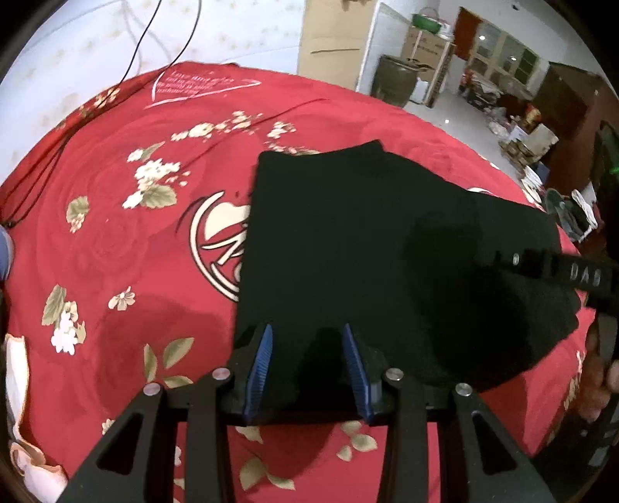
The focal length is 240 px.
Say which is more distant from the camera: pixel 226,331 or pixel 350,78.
pixel 350,78
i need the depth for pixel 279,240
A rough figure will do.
about 159 millimetres
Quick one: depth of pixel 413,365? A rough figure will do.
about 128 millimetres
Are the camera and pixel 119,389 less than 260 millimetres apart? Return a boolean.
true
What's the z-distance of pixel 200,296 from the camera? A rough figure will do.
about 143 millimetres
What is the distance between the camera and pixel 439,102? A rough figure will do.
about 2168 millimetres
